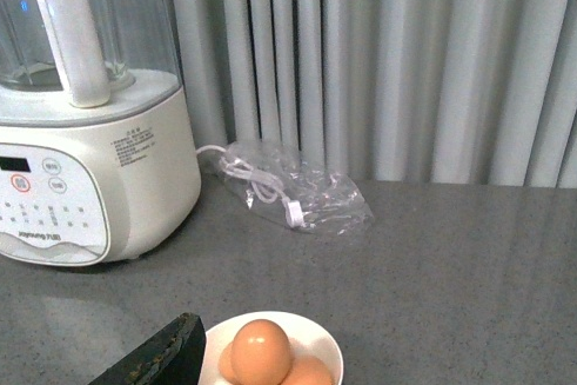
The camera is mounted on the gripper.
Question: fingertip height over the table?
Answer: Roughly 236 mm.

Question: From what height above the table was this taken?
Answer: Roughly 306 mm.

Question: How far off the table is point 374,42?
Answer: Roughly 202 mm.

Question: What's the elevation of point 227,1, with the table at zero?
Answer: Roughly 254 mm.

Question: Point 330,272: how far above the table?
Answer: Roughly 0 mm.

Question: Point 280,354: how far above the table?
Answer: Roughly 67 mm.

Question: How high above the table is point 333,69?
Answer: Roughly 170 mm.

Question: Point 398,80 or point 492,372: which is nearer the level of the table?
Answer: Point 492,372.

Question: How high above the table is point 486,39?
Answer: Roughly 214 mm.

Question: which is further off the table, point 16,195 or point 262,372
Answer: Point 16,195.

